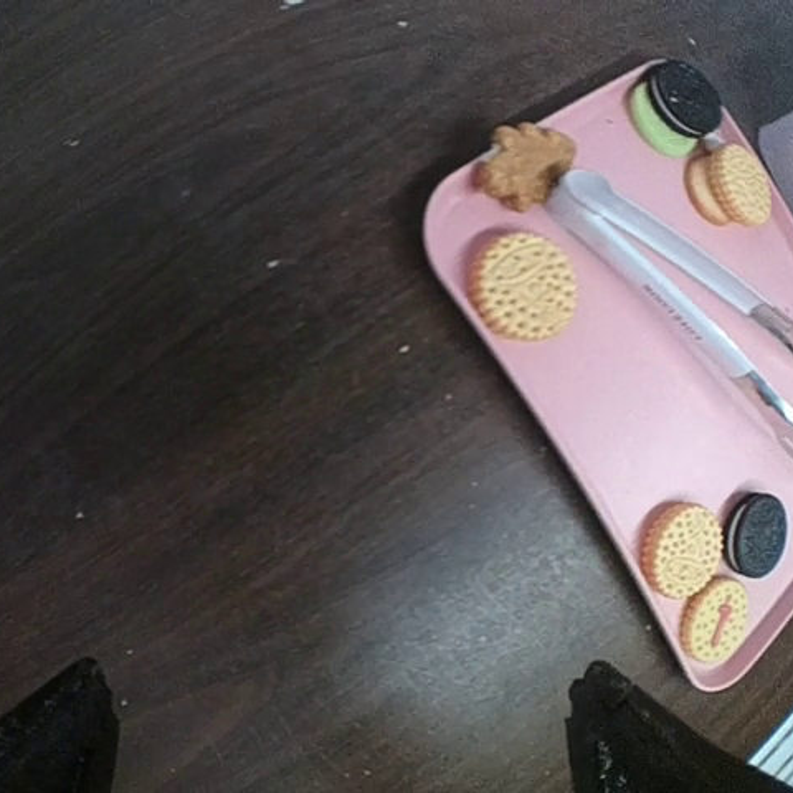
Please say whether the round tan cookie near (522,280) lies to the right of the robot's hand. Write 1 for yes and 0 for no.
1

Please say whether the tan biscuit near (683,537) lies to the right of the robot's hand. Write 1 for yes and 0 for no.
1

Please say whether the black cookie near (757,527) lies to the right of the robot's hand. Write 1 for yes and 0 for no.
1

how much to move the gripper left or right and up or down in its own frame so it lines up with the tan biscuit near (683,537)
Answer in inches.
right 6.4 inches; down 2.4 inches

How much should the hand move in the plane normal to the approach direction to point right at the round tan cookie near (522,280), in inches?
right 2.9 inches; up 1.9 inches

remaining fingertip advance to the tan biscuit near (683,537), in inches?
4.7 inches

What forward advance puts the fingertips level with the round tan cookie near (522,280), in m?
0.159 meters

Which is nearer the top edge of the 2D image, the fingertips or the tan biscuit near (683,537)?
the tan biscuit near (683,537)

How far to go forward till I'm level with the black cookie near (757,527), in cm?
12.5 centimeters

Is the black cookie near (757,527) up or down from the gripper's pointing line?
down

